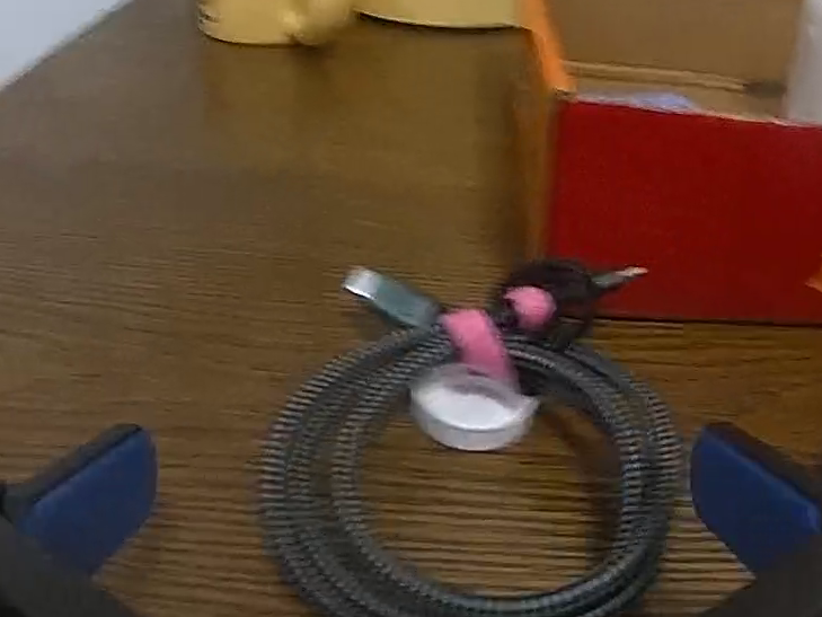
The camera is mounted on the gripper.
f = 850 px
If the camera swivels sideways, in which direction, right or left, does the red cardboard box at <659, 155> get centred before it is lost?
[A] right
[B] left
Answer:
[A]
Would turning the camera to the left make the red cardboard box at <659, 155> drift toward the edge of the frame?
[A] no
[B] yes
Answer:
[B]
